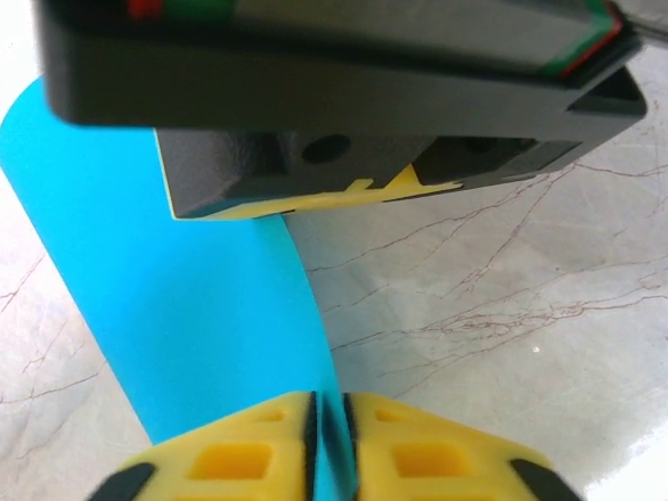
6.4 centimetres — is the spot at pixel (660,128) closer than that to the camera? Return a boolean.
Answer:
false
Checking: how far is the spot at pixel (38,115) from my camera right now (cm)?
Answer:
17.2 centimetres
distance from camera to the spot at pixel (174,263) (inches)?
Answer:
5.7 inches
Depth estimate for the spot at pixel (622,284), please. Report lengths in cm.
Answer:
11.1 centimetres
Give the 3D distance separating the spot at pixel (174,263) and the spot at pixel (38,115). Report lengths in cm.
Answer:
9.1 centimetres
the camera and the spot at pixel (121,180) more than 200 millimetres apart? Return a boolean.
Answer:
false
